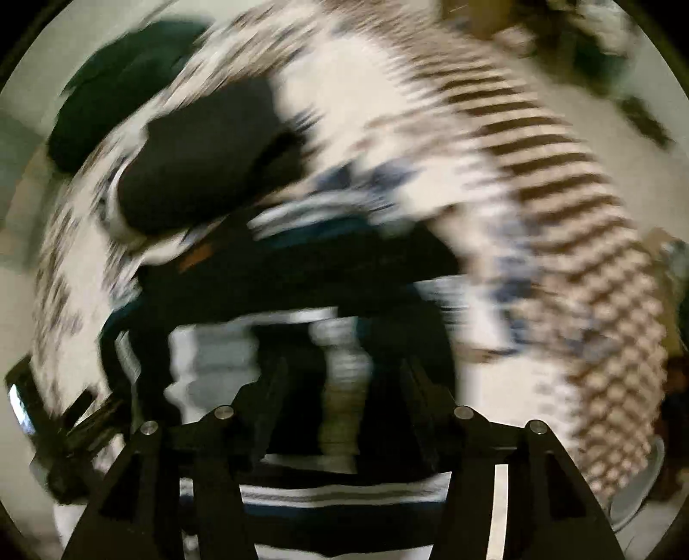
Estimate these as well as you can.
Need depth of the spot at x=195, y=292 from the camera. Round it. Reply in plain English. The camera sees the spot at x=195, y=292 at a depth of 0.26 m.
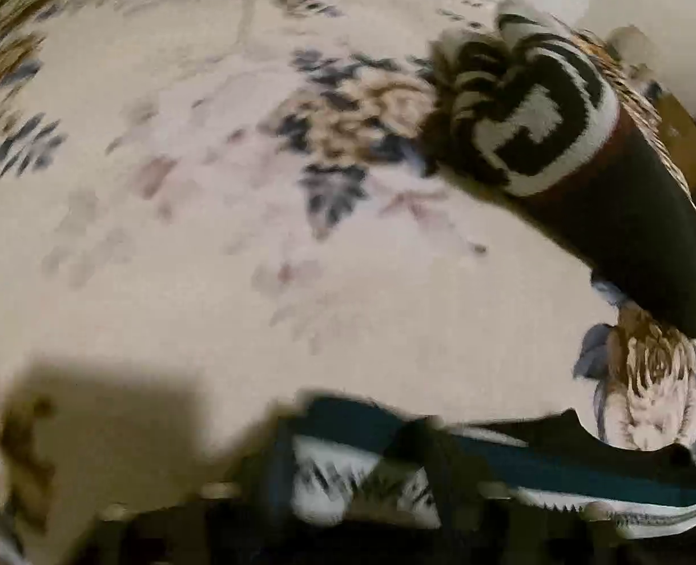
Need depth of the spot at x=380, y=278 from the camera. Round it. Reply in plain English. The camera sees the spot at x=380, y=278 at a depth of 0.18 m.
